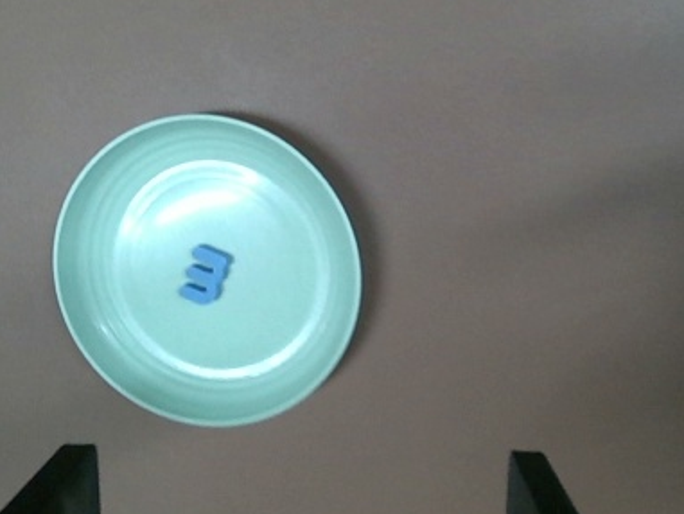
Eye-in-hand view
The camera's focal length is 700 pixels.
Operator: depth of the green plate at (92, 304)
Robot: about 46.4 centimetres
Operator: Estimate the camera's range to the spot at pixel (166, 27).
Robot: about 43.3 centimetres
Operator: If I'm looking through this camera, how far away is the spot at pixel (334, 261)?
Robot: about 43.6 centimetres
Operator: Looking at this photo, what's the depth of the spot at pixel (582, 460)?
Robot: about 45.6 centimetres
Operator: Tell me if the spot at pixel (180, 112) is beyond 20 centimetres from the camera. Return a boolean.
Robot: true
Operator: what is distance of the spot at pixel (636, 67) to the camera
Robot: about 40.0 centimetres
